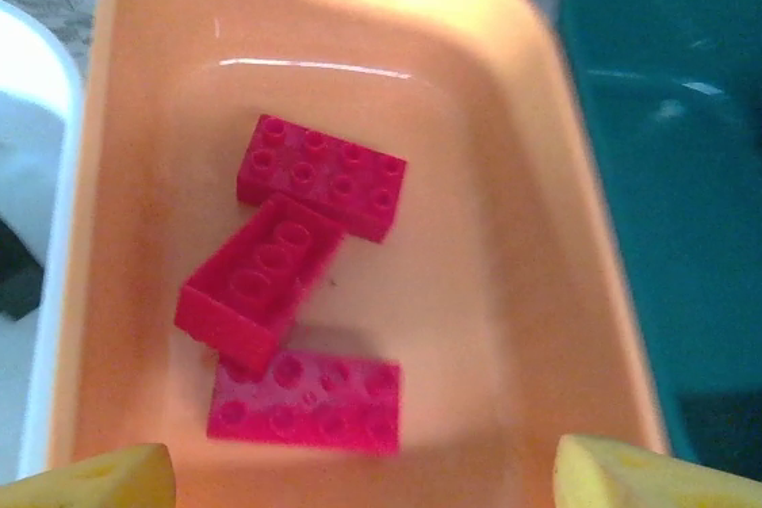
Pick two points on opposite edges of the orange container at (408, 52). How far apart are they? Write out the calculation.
True span ≈ 16.2 cm
Opposite edges: (69, 272), (620, 272)
Span in pixels = 620 - 69 = 551 px
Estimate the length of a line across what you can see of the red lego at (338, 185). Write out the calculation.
True span ≈ 6.2 cm
Opposite edges: (246, 155), (397, 205)
Span in pixels = sqrt((397 - 246)^2 + (205 - 155)^2) = 159 px
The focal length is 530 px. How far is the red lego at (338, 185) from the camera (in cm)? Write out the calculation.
Depth = focal length * true span / span in pixels = 530 * 6.2 / 159 = 20.7 cm
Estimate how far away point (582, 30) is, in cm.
24.6
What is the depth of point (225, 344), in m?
0.174
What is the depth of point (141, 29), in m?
0.180
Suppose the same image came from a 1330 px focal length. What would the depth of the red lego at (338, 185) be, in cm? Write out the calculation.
Depth = focal length * true span / span in pixels = 1330 * 6.2 / 159 = 51.9 cm
